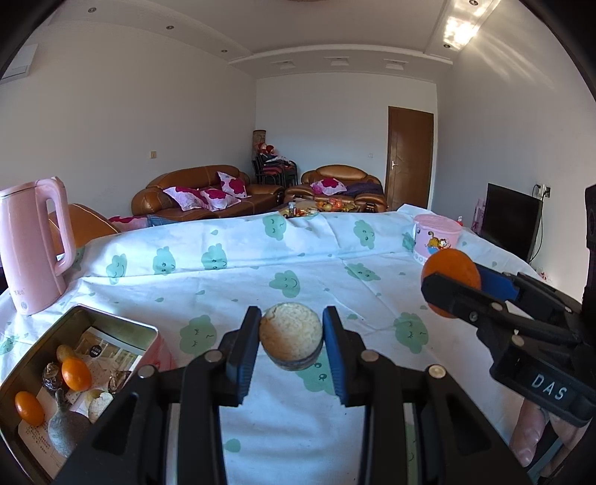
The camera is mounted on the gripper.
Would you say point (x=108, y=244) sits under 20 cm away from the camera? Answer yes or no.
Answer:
No.
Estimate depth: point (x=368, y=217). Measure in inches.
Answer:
18.4 in.
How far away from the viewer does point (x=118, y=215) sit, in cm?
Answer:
187.0 cm.
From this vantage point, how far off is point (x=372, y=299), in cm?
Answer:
29.3 cm.
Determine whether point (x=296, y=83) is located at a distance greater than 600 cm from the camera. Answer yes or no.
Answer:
No.
